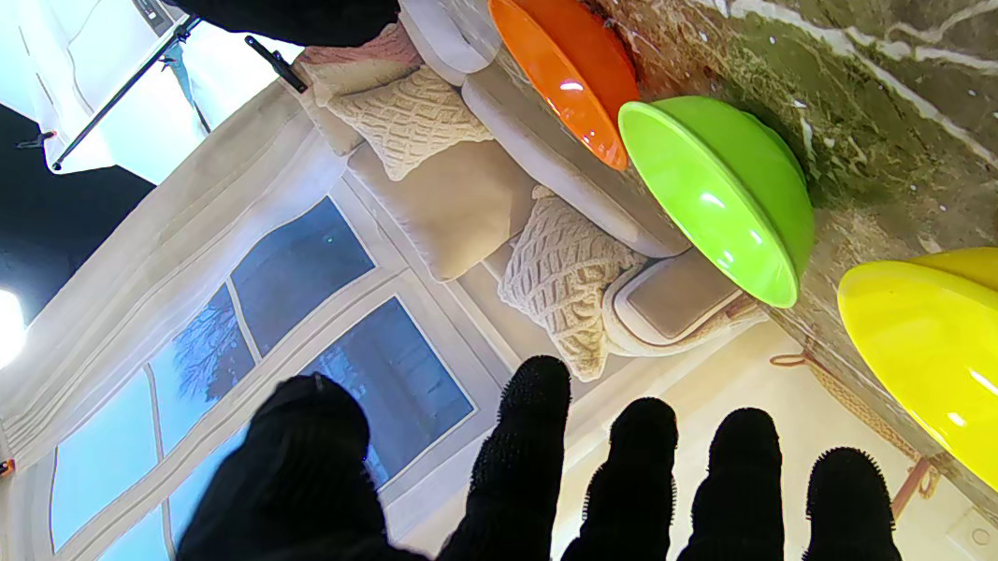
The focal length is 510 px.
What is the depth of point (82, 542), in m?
0.726
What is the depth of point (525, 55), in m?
0.394
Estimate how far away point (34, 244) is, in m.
2.316
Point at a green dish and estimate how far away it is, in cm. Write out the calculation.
Location: (715, 165)
Edges: (661, 100), (804, 271)
Size in the image = √((804 − 661)² + (271 − 100)²) = 223 px
Physical size ≈ 11.3 cm
Depth = focal length × physical size / size in the image = 510 × 11.3 / 223 = 25.8 cm
